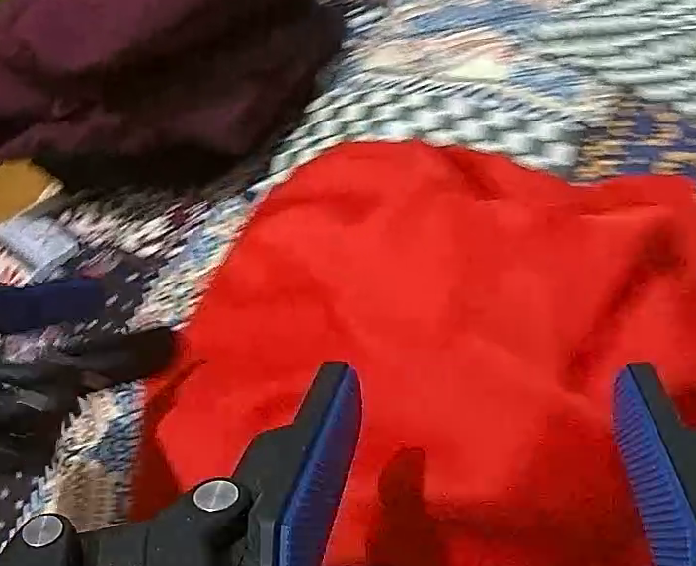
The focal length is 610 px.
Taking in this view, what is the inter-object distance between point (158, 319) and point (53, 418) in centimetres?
20.3

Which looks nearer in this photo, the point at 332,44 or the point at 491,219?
the point at 491,219

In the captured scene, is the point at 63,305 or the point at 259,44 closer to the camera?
the point at 63,305

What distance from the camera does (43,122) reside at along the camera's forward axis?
1.377 ft

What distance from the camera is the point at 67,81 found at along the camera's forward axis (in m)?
0.38

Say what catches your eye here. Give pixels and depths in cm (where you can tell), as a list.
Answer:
- maroon garment [155, 50]: 34.8 cm
- red garment [441, 366]

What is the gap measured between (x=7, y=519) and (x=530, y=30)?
1.637ft

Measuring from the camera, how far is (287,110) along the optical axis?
0.43m

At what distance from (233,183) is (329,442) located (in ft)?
1.12

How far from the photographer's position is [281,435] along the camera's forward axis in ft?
0.33

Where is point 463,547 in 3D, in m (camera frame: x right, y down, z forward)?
(0.027, 0.070, 0.148)

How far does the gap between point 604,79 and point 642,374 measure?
0.33 meters

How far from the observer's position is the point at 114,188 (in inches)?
19.31

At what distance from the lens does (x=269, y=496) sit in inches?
3.36

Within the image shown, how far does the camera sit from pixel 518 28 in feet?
1.45

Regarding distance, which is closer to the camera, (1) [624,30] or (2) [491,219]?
(2) [491,219]

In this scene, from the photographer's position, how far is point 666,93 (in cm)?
36.8

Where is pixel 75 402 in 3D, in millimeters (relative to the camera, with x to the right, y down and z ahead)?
(-79, 34, 160)
